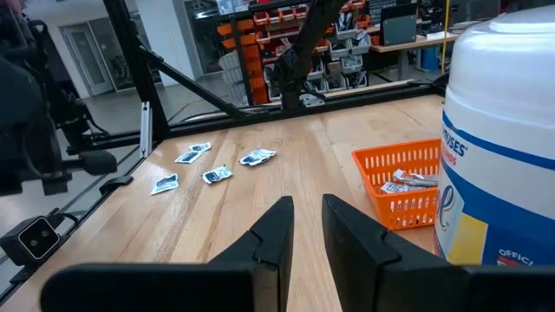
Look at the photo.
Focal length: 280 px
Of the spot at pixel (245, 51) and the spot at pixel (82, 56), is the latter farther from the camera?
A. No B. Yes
B
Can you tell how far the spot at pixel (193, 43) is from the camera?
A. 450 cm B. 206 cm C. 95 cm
A
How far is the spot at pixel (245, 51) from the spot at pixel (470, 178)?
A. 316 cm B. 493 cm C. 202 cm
A
